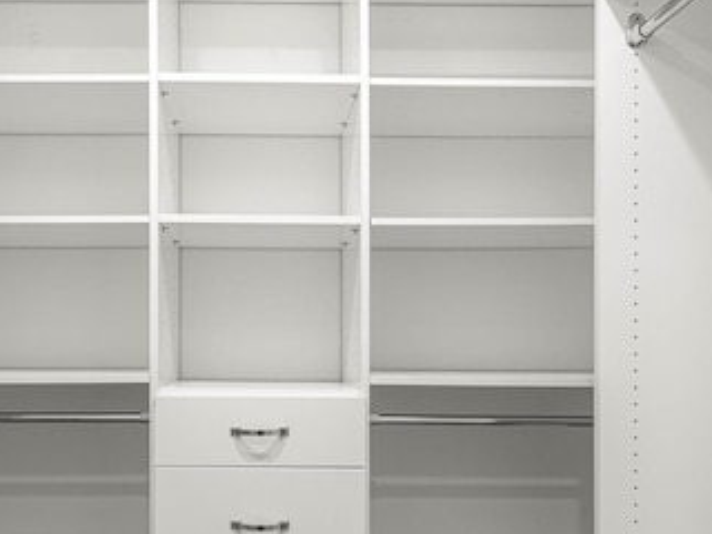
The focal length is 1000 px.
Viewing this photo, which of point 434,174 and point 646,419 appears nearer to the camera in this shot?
point 646,419

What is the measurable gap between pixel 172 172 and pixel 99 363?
0.54m

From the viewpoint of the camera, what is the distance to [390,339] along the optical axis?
8.55 feet

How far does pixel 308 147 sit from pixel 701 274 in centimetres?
108

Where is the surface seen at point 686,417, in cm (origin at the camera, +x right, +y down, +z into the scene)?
(62, 29, 195)

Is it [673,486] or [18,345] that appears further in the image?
[18,345]

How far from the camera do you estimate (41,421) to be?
2.34 m

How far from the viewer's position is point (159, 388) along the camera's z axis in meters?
2.11

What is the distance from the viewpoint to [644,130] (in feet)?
6.53

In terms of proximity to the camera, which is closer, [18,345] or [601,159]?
[601,159]

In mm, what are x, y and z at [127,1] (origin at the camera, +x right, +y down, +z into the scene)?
(-592, -687, 2598)

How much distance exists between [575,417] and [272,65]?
1.17 m

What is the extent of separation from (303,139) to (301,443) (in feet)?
3.00

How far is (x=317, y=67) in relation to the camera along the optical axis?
8.62 feet

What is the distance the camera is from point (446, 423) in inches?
92.1

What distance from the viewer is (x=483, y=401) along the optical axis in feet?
8.60

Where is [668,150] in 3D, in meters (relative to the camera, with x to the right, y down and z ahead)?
(0.59, -0.22, 1.99)

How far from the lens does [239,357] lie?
2568 mm

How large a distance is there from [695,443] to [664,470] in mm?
78

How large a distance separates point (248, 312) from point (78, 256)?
462mm

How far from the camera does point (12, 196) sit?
8.33 feet
